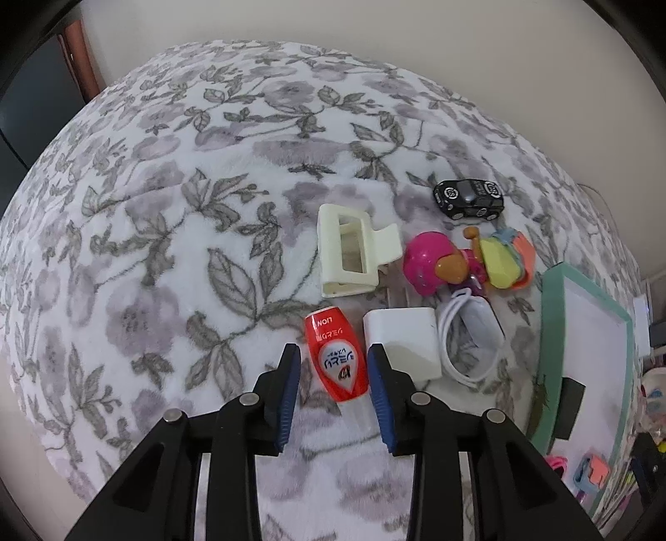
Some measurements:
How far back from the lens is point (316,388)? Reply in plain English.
Point (316,388) is at a depth of 14.5 cm.

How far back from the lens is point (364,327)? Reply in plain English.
Point (364,327) is at a depth of 14.5 cm.

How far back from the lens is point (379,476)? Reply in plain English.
Point (379,476) is at a depth of 12.8 cm.

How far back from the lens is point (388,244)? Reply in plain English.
Point (388,244) is at a depth of 14.9 cm.

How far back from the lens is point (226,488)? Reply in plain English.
Point (226,488) is at a depth of 4.0 cm.

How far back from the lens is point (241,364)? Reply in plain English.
Point (241,364) is at a depth of 14.3 cm.

